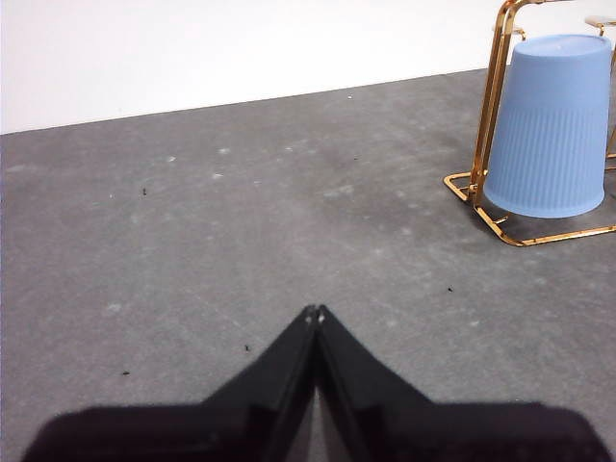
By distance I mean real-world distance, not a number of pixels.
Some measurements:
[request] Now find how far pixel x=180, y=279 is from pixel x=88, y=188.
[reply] about 22.3cm
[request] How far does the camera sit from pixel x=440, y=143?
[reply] about 53.0cm
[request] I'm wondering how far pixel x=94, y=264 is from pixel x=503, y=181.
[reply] about 33.3cm
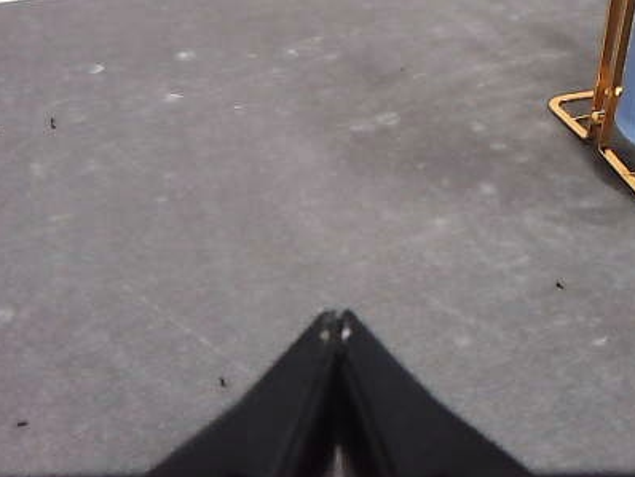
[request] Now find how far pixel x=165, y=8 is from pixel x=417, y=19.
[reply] about 22.7cm
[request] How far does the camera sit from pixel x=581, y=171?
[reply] about 38.3cm
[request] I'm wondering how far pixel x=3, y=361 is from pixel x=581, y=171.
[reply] about 29.3cm
